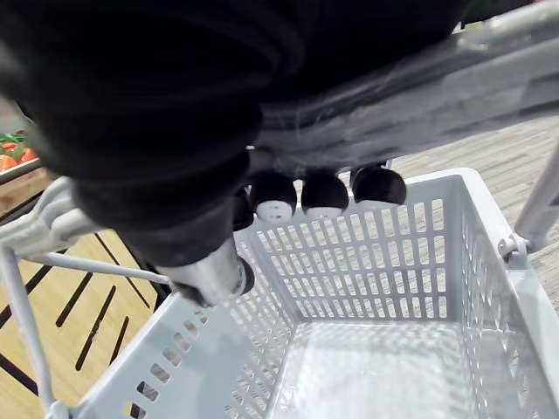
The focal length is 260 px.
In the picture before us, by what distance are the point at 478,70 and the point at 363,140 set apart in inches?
1.22

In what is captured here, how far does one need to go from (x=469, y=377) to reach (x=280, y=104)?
340 millimetres

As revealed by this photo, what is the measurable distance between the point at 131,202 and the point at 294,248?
28.2cm

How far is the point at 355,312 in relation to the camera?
14.31 inches

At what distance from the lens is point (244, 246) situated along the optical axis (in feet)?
1.094

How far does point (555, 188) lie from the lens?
0.341 ft

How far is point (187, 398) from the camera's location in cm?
23.4

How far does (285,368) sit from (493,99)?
1.224 ft

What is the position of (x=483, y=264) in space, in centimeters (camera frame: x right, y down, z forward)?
(15.1, 3.2, 18.8)

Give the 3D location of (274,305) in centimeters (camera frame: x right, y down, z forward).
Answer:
(0.3, 12.4, 38.0)

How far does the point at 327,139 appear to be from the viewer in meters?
0.084

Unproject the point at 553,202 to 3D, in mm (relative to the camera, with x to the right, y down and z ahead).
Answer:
(118, -8, 109)

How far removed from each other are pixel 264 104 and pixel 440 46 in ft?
0.151

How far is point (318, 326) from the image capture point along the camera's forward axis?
393mm

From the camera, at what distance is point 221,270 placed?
0.297 feet

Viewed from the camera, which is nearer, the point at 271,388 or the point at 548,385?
the point at 548,385

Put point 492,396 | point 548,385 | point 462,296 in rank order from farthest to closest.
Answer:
point 462,296 → point 492,396 → point 548,385

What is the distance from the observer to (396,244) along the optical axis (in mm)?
285

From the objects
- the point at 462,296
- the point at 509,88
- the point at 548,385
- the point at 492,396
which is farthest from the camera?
the point at 462,296

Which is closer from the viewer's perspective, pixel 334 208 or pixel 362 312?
pixel 334 208

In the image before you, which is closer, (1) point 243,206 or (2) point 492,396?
(1) point 243,206

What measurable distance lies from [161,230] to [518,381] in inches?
7.09

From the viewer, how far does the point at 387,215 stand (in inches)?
10.58
